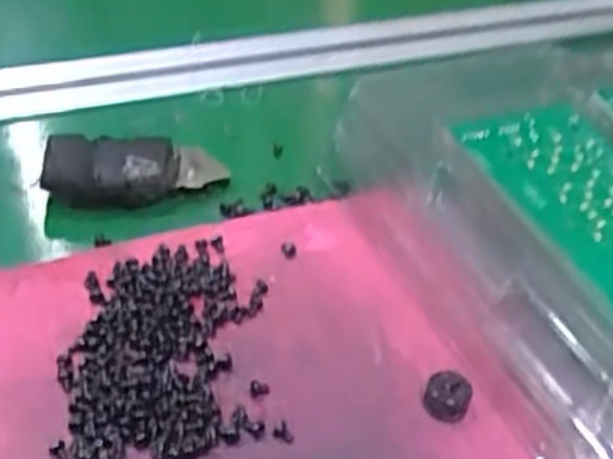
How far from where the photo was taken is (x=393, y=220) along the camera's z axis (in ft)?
1.15

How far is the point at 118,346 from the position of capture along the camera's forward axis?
0.29m

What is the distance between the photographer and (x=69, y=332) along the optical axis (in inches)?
11.86

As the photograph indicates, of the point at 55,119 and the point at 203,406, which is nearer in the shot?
the point at 203,406

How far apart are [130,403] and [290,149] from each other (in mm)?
152

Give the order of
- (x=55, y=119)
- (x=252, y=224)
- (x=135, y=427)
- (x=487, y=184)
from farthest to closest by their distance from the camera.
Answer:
(x=55, y=119) > (x=252, y=224) > (x=487, y=184) > (x=135, y=427)

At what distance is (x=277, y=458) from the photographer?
0.28 meters

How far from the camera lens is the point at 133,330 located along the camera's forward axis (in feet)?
0.99

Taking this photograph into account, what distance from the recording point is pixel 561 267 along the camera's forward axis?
29.0 centimetres

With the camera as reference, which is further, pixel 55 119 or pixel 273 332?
pixel 55 119

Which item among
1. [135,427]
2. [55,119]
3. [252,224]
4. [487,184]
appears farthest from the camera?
[55,119]

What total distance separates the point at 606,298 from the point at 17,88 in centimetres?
28.0

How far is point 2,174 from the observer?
367 millimetres

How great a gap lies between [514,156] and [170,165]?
5.23 inches

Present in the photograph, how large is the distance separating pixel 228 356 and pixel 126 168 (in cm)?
9.2

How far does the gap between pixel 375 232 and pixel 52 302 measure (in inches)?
4.84

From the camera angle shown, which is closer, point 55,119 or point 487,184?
point 487,184

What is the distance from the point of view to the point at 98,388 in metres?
0.28

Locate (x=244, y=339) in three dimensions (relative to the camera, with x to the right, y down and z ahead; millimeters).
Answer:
(-21, 37, 310)

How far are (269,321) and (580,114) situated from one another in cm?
14.5

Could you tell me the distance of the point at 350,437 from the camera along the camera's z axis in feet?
0.94

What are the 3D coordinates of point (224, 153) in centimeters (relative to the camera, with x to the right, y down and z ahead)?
(-3.5, -3.3, 39.1)

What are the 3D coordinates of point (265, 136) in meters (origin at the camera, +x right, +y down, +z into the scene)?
(-0.018, -0.041, 0.399)
